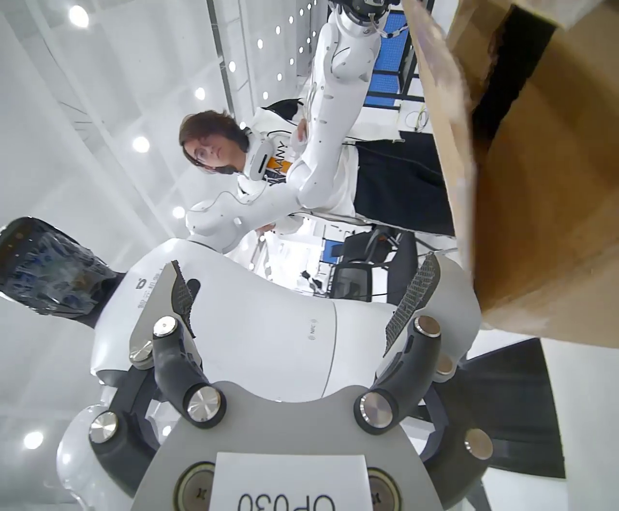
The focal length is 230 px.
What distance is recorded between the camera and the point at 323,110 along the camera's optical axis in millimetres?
471

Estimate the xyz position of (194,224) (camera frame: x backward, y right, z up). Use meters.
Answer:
(-0.540, -0.232, 0.053)

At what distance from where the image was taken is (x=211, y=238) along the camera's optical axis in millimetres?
552

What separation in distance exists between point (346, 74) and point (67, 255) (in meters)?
0.621

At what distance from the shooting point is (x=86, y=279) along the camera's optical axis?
43.9cm

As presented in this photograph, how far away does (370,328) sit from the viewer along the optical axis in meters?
0.401

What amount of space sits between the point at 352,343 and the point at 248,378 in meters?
0.178

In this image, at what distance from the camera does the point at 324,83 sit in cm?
42.8

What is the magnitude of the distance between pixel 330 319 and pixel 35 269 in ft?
1.735

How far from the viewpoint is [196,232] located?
54.2 centimetres

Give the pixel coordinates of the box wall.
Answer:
[533,217]

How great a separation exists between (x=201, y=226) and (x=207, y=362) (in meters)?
0.296

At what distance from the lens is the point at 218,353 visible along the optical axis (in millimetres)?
370

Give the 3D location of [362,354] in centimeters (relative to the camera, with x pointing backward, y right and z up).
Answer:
(-38.1, 11.4, -17.8)

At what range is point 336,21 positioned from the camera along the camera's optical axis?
343mm
